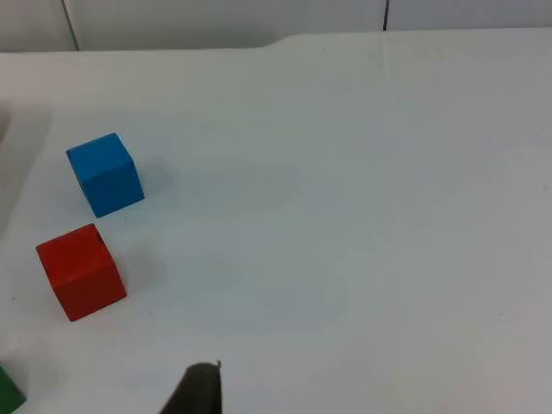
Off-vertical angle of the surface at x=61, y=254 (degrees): 89°
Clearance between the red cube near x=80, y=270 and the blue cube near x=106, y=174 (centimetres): 6 centimetres
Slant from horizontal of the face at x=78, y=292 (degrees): 90°
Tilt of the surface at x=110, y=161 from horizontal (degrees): 2°
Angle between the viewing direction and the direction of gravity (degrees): 44°
